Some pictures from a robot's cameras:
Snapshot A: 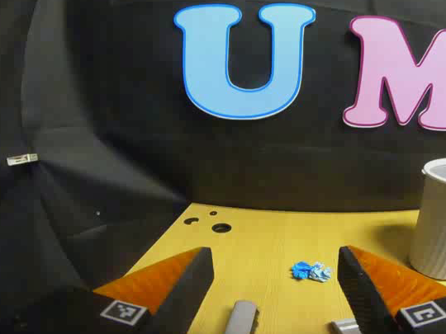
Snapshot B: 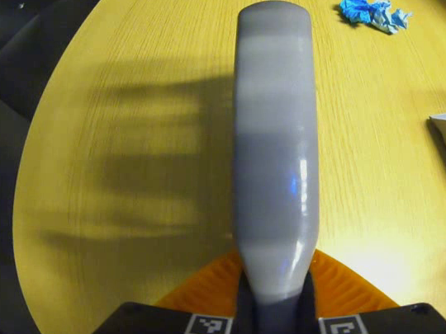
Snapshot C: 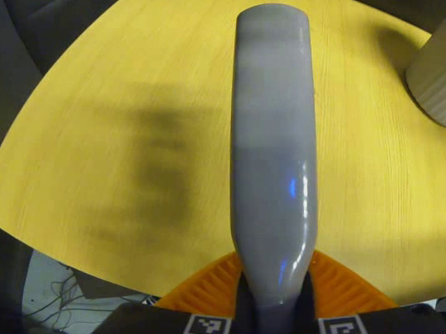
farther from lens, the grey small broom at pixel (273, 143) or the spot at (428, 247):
spot at (428, 247)
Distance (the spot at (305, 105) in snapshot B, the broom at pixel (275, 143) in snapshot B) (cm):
2
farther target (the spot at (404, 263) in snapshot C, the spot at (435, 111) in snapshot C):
spot at (435, 111) in snapshot C
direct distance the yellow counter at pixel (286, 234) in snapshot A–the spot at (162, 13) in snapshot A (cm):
74
